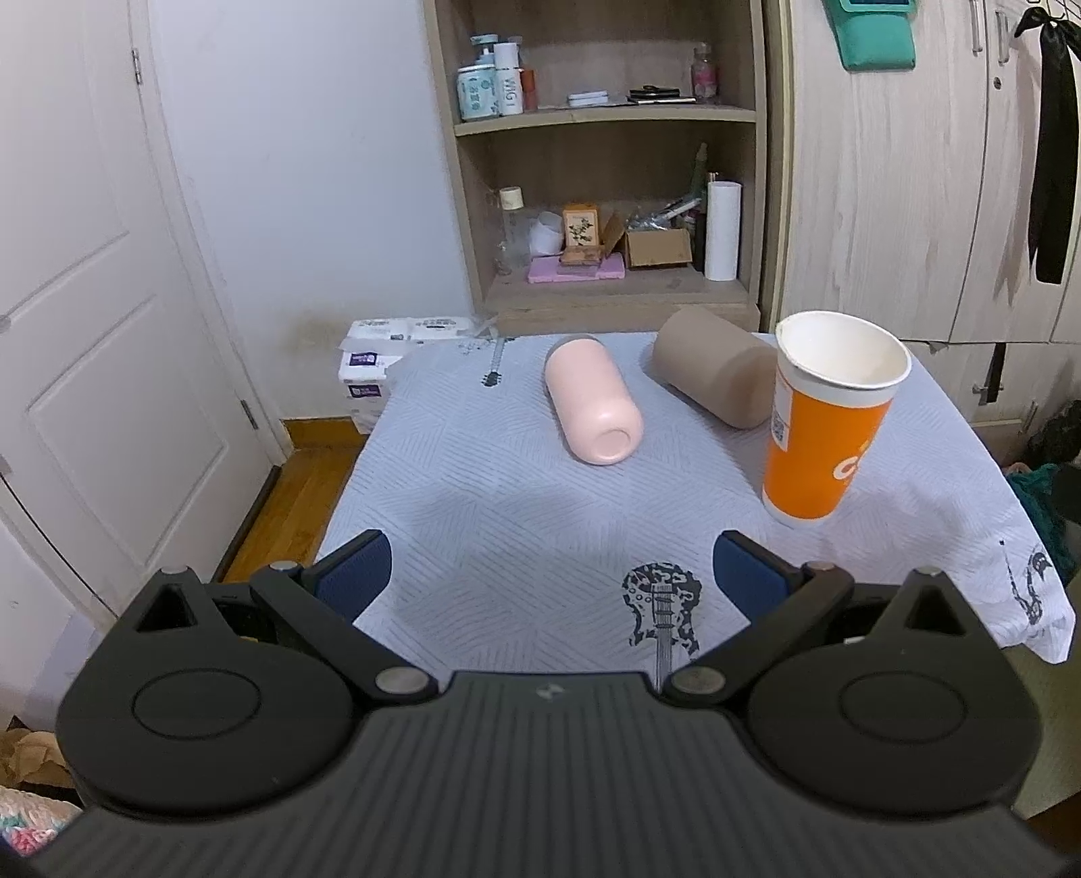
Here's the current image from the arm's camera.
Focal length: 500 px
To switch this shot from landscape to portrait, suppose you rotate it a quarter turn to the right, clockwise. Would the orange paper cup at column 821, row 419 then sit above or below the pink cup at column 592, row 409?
Below.
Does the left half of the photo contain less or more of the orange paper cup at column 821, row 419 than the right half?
Less.
